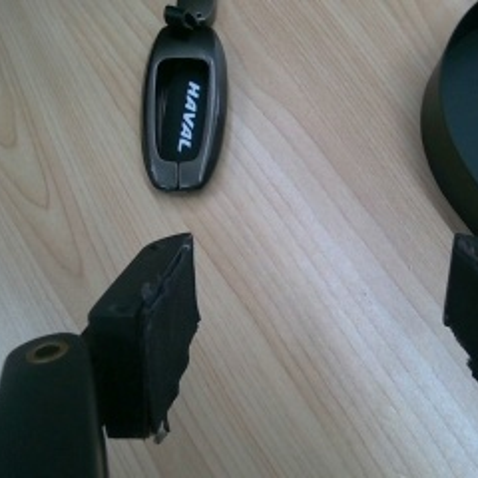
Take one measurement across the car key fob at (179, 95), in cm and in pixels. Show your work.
Physical size: about 3.9 cm
Edges: (144, 95), (226, 95)
Size in pixels = 226 - 144 = 82 px
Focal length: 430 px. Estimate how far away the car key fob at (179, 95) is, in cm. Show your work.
Depth = focal length * physical size / size in pixels = 430 * 3.9 / 82 = 20.5 cm
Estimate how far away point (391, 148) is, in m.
0.219
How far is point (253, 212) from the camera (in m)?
0.210
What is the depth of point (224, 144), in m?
0.219
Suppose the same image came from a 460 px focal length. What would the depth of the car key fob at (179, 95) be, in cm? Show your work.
Depth = focal length * physical size / size in pixels = 460 * 3.9 / 82 = 21.9 cm
